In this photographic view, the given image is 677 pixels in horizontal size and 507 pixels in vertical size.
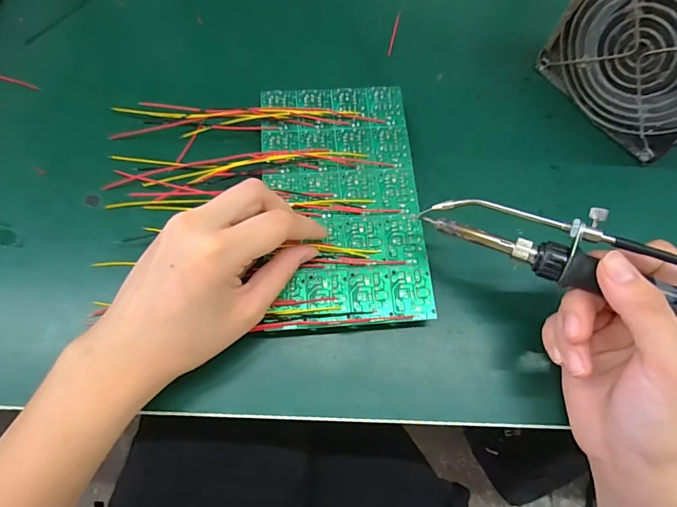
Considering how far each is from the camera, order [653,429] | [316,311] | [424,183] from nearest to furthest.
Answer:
[653,429] < [316,311] < [424,183]

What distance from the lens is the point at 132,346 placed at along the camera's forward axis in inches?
8.14

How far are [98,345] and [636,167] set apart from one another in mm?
375

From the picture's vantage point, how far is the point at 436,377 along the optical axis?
10.04 inches

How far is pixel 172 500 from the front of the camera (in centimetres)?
31.4

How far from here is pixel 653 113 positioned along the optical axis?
0.290 metres

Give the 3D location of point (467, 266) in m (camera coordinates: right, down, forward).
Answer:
(0.100, 0.010, 0.331)

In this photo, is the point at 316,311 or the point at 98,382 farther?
the point at 316,311

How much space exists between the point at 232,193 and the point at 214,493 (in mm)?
238

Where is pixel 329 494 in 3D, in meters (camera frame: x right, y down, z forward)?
(-0.008, 0.205, 0.367)

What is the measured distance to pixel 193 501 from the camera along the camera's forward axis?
317 mm

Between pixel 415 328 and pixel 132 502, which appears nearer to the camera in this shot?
pixel 415 328

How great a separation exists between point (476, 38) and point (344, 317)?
0.864 ft

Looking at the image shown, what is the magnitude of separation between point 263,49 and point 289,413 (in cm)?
27.8

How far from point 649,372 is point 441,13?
31.1 cm

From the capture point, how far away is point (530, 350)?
0.869 feet

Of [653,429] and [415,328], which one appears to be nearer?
[653,429]

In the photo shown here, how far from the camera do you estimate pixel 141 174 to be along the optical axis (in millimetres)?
293

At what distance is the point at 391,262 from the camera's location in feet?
0.875

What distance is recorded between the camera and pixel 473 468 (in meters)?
0.921

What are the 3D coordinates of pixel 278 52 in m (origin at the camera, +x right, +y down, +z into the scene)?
(-0.049, -0.164, 0.346)

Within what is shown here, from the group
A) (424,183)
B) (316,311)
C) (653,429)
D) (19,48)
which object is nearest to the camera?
(653,429)

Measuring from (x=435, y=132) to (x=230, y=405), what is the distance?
0.760 feet
